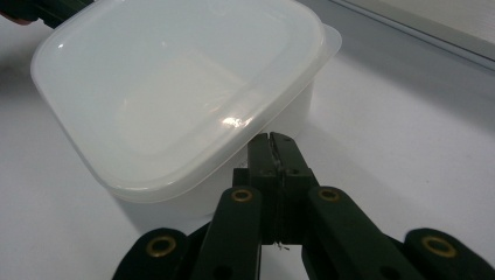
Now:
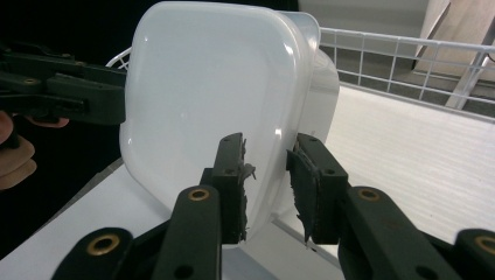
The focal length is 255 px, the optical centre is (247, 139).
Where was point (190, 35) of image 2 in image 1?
out of view
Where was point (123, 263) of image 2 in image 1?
on the gripper
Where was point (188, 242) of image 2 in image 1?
on the gripper
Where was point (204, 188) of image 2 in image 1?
on the gripper
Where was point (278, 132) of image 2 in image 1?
moved
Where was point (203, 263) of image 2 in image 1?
on the gripper
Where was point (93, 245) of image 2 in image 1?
on the gripper
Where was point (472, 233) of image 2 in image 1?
on the gripper
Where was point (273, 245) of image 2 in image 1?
out of view
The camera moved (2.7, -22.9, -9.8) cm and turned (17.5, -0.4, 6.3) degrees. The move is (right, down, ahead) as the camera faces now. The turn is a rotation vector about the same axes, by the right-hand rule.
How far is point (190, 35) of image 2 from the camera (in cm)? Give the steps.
In image 1: out of view, so can't triangulate
Estimated depth ~ 15.3 cm
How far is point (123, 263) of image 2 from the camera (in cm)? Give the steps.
In image 1: it moves with the camera, so can't triangulate
Estimated depth ~ 5.1 cm
